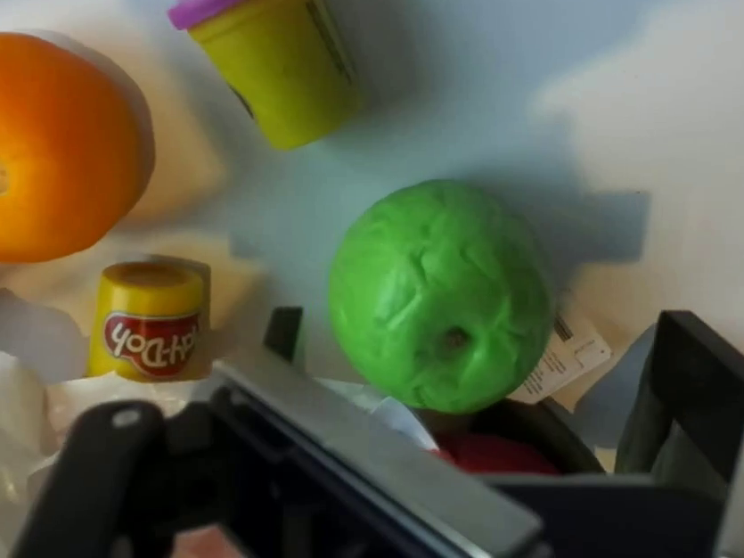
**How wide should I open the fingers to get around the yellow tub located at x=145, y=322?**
roughly 1.5 in

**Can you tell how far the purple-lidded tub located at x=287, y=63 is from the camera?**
It's roughly 7.8 in from the lens.

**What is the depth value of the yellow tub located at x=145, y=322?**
I'd say 9.3 in.

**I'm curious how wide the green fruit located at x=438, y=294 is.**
It measures about 3.0 in.

